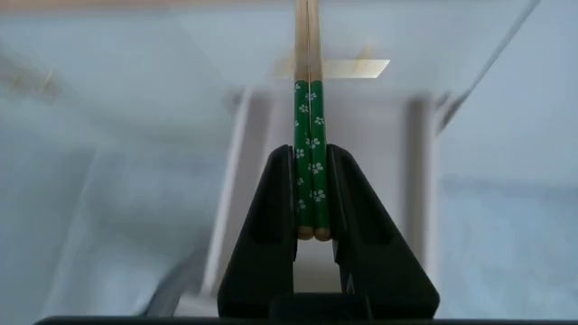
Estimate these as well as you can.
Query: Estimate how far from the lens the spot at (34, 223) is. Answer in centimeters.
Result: 103.0 cm.
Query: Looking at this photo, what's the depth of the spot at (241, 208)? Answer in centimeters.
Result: 56.7 cm.
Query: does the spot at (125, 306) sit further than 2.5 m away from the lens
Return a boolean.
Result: False
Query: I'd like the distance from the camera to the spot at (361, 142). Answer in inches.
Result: 22.7 in.
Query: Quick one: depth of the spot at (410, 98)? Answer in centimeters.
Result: 42.6 cm.
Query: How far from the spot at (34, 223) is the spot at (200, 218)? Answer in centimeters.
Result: 57.3 cm.
